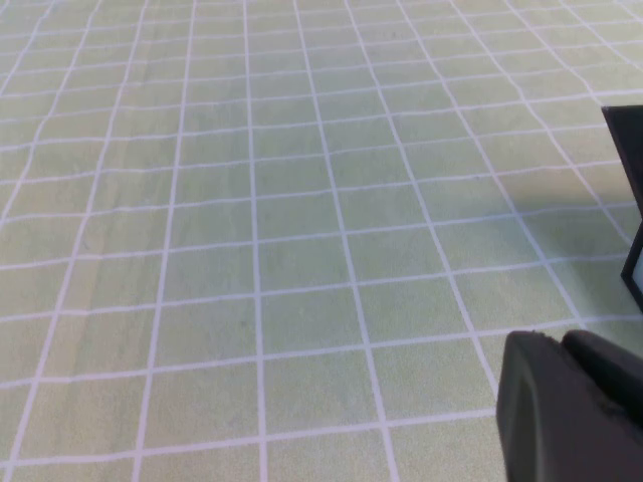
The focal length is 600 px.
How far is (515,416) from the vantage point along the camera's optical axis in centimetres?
10.2

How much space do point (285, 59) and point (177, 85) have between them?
3.65 inches

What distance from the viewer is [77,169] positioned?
0.400 m

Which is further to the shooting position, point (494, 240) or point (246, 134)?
point (246, 134)

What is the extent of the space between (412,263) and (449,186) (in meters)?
0.073

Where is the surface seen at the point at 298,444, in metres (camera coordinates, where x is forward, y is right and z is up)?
(0.245, -0.008, -0.079)

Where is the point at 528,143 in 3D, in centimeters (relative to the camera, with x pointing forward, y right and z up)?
(39.9, 13.8, 7.0)

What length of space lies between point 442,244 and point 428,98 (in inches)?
6.35

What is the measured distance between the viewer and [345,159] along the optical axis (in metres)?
0.395

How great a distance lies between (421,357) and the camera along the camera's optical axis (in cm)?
27.4

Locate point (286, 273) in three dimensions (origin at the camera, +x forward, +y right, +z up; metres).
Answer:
(0.318, -0.016, -0.013)

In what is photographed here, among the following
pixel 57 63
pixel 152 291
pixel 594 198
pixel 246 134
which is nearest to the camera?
pixel 152 291

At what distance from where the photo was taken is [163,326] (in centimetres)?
29.5

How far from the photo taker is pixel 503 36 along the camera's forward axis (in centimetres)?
52.2

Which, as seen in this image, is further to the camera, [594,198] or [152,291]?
[594,198]

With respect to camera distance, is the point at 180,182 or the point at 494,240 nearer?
the point at 494,240

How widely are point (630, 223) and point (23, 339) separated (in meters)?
0.321

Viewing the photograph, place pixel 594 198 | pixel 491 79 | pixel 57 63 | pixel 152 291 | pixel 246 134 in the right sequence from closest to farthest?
1. pixel 152 291
2. pixel 594 198
3. pixel 246 134
4. pixel 491 79
5. pixel 57 63

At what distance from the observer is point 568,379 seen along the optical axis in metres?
0.092

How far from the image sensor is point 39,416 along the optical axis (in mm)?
261

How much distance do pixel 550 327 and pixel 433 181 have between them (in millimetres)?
124

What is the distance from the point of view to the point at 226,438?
24.8 centimetres

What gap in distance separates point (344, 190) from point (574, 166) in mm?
144
